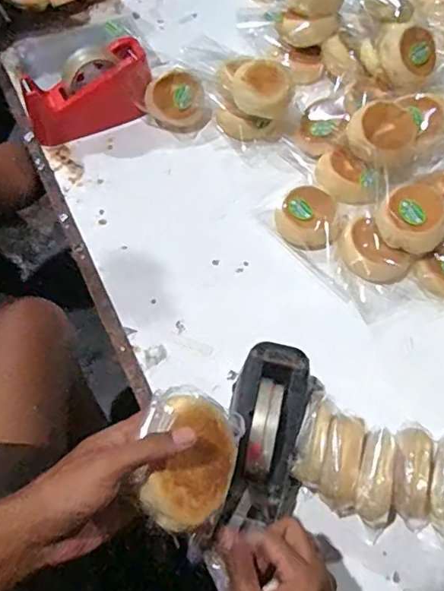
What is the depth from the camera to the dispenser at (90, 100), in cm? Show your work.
Opposite edges: (27, 114), (150, 68)
Actual size across the line of sight ≈ 21.1 cm
Apparent size = √((150 - 27)² + (114 - 68)²) = 131 px
Focal length ≈ 520 px
Distance from the camera = focal length × actual size / apparent size = 520 × 21.1 / 131 = 83.8 cm
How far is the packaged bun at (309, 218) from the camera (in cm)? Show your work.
Opposite edges: (306, 185), (307, 250)
Actual size across the line of sight ≈ 9.4 cm
Apparent size = √((307 - 306)² + (250 - 185)²) = 65 px
Distance from the camera = focal length × actual size / apparent size = 520 × 9.4 / 65 = 75.2 cm
